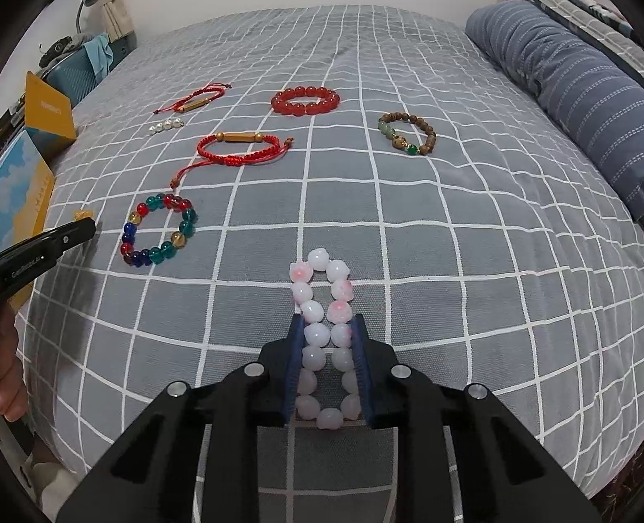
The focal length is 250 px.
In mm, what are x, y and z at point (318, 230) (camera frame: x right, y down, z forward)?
(-2, -18, 152)

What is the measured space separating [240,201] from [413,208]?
11.6cm

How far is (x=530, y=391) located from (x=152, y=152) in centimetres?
37.5

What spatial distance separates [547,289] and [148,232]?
0.966 ft

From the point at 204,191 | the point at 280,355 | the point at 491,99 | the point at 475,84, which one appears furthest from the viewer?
the point at 475,84

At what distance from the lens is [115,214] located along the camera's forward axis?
166mm

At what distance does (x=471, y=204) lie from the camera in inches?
6.43

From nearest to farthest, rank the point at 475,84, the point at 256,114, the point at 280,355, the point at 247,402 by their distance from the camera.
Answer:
the point at 247,402
the point at 280,355
the point at 256,114
the point at 475,84

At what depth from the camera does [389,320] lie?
128 millimetres

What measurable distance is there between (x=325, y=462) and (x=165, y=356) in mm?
100

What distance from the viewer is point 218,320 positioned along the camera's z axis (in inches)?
5.03

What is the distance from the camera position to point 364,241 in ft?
0.487

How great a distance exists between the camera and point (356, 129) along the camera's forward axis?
20.5cm

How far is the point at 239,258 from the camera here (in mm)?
145

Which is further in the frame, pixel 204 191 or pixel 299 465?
pixel 204 191

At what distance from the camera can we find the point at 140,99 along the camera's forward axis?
1.082 ft

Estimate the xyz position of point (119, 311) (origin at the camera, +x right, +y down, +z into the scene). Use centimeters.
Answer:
(-13.4, 3.3, 12.6)

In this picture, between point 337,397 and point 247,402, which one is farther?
point 337,397

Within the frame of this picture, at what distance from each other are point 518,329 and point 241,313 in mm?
166

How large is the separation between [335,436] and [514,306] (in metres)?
0.131

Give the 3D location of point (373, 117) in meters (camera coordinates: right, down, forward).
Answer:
(0.050, -0.144, 0.220)

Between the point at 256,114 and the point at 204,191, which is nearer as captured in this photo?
the point at 204,191

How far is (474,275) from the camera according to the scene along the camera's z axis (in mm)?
138
